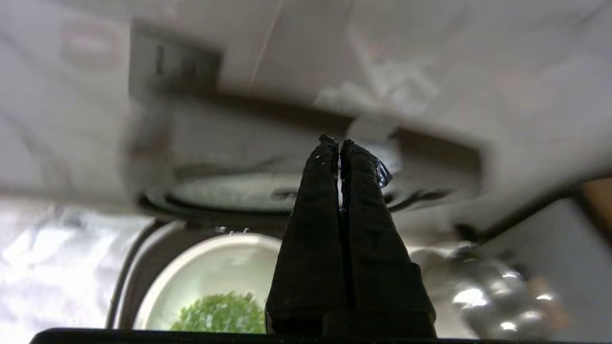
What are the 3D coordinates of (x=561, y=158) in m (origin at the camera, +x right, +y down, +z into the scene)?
(0.528, -0.039, 0.645)

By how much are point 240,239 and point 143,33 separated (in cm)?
26.2

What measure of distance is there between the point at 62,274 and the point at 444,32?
2.004 ft

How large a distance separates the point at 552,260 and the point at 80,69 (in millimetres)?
911

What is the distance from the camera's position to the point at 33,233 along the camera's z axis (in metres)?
0.425

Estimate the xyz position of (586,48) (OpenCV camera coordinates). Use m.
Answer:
(0.406, -0.188, 0.451)

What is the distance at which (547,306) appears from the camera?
0.669 meters

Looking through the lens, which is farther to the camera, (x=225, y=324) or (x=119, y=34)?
(x=225, y=324)

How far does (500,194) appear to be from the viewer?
0.708 metres

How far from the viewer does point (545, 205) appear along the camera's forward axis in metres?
0.740

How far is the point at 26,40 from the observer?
0.320m

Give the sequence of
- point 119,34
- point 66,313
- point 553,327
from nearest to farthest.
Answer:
1. point 119,34
2. point 66,313
3. point 553,327

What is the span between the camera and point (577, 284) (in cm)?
63.4

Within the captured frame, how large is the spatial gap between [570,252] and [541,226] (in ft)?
0.244

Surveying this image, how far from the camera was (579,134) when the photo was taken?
1.952ft

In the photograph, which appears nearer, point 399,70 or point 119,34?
point 119,34

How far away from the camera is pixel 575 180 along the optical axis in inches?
28.30

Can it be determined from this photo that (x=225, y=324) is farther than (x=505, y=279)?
No

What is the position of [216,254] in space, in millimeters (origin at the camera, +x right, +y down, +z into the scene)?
(-115, 99, 399)

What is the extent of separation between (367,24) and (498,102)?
0.276 m

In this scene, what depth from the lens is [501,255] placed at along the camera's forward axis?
0.779 metres

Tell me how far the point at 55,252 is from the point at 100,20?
0.327 meters

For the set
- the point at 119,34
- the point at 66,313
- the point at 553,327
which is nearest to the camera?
the point at 119,34
